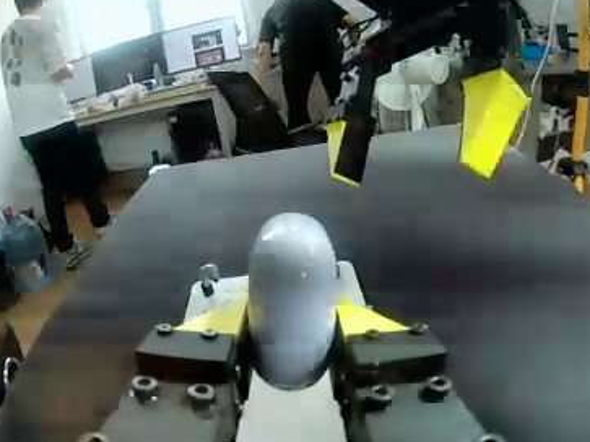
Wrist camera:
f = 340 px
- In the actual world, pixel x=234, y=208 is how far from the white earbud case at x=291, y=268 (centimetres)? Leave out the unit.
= 39.5
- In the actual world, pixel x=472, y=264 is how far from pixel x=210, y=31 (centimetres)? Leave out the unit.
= 235.1
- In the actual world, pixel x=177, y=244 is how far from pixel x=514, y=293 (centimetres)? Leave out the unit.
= 37.4
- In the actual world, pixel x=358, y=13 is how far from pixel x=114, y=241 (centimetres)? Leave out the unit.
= 263.7
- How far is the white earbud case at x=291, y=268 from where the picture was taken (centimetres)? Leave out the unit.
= 8.6
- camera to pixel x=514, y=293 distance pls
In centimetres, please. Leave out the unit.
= 25.4
